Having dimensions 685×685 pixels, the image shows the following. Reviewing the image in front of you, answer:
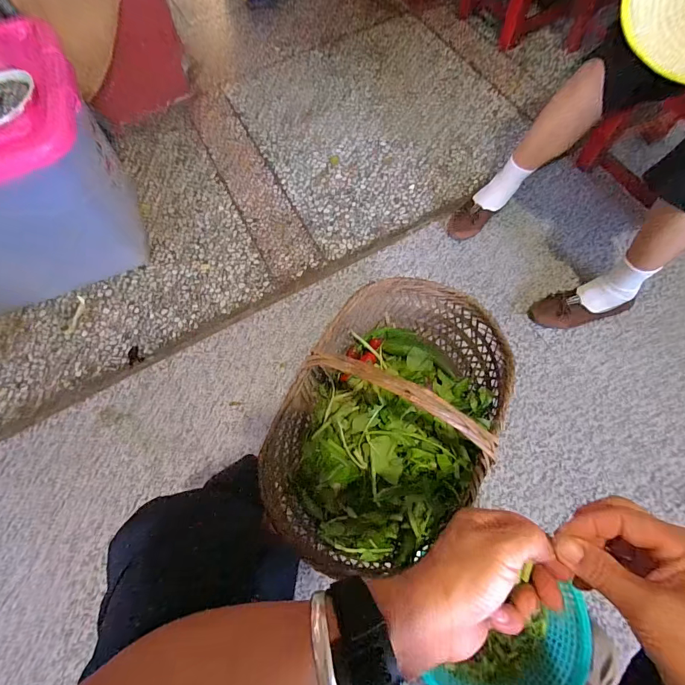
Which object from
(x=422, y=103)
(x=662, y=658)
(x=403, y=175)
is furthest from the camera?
(x=422, y=103)

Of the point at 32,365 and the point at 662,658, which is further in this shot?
the point at 32,365

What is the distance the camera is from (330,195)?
1.093 meters

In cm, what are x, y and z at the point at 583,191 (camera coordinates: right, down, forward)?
(65.6, -41.0, 101.7)

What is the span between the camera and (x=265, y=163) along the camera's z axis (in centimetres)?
114.3

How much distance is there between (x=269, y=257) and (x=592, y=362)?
32.65 inches

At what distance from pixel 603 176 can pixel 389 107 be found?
2.203ft

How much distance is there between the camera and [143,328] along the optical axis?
941 mm

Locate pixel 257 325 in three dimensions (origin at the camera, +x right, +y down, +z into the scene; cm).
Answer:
(-21.1, -4.1, 93.2)

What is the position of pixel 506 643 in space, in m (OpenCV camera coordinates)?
(0.280, 0.513, 0.638)

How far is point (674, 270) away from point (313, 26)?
145.7 centimetres

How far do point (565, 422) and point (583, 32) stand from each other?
3.892 feet

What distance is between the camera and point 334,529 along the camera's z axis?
25.16 inches

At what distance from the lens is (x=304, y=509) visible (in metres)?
0.669

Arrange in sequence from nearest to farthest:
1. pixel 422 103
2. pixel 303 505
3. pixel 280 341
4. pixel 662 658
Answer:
pixel 662 658 → pixel 303 505 → pixel 280 341 → pixel 422 103

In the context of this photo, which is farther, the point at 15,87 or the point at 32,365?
the point at 32,365

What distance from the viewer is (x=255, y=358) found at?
2.923 ft

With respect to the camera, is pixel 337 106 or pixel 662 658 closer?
pixel 662 658

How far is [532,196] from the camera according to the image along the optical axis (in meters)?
1.032

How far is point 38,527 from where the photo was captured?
2.501ft

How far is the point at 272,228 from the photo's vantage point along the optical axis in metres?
1.050

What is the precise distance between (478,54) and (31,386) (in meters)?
1.726

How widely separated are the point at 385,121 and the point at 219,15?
874 millimetres
